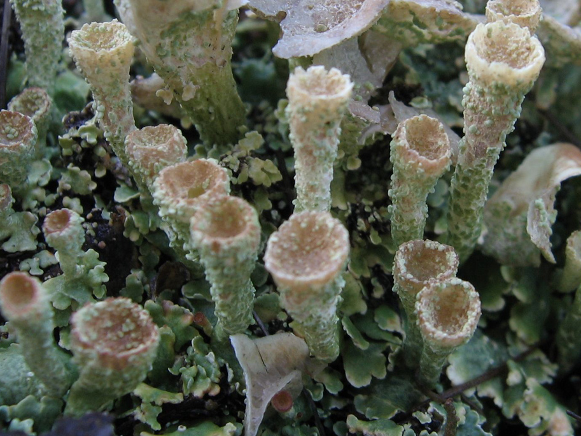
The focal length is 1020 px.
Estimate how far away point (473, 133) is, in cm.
7.8
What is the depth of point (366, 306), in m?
0.084
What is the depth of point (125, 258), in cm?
8.4
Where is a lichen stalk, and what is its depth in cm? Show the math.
Position in the image: (487, 119)
Opposite edges: (461, 258), (511, 24)
Span in pixels = sqrt((511 - 461)^2 + (258 - 24)^2) = 239 px
Real span: about 1.8 cm
Depth = focal length * real span / span in pixels = 1020 * 1.8 / 239 = 7.7 cm
